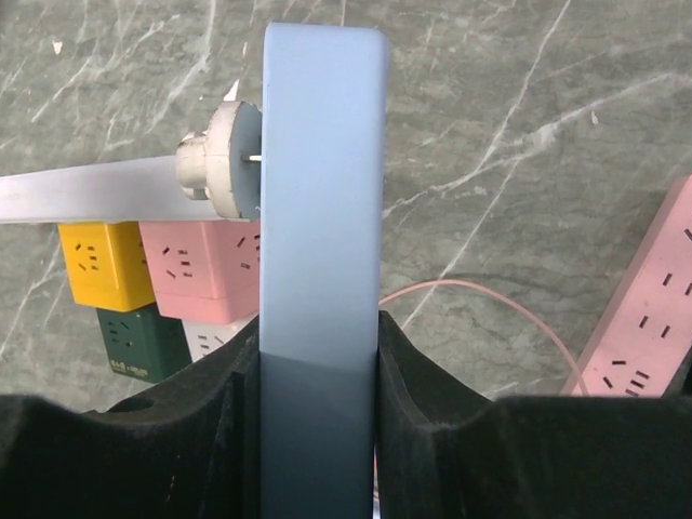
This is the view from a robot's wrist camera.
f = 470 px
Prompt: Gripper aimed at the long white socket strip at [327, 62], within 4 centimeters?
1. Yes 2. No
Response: 2

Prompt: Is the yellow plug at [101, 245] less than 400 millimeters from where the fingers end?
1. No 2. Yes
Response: 2

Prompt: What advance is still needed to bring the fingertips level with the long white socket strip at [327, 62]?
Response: 1.5 centimeters.

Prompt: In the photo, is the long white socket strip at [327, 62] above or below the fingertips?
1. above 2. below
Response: 1

